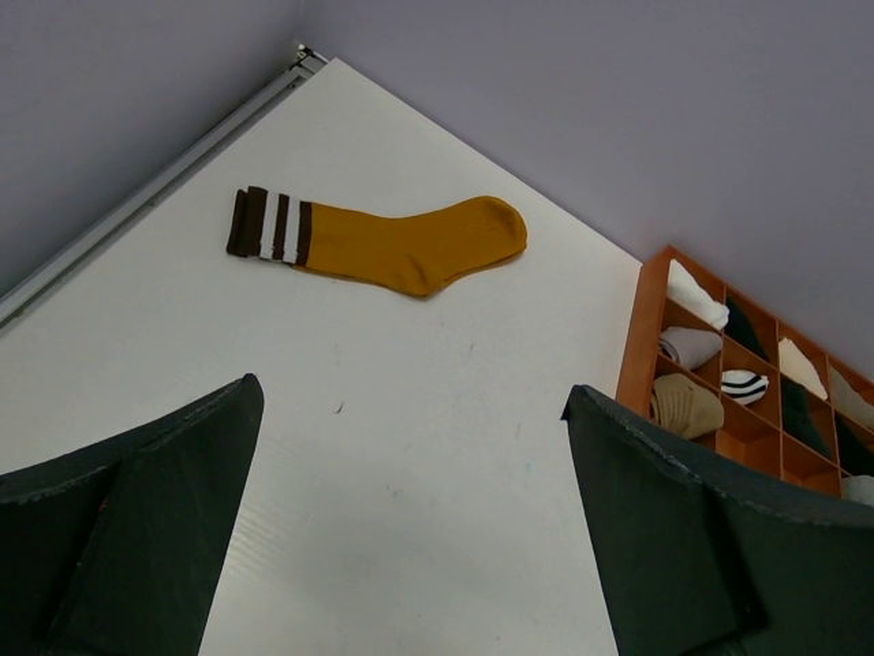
If the sock at x=411, y=256 and the striped cuff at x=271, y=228 swapped places, which way would the striped cuff have to move across the image, left or right?
Answer: right
If the striped cuff were moved to the opposite side of the gripper, would it then be to the right of the gripper from the camera's view?
Answer: yes
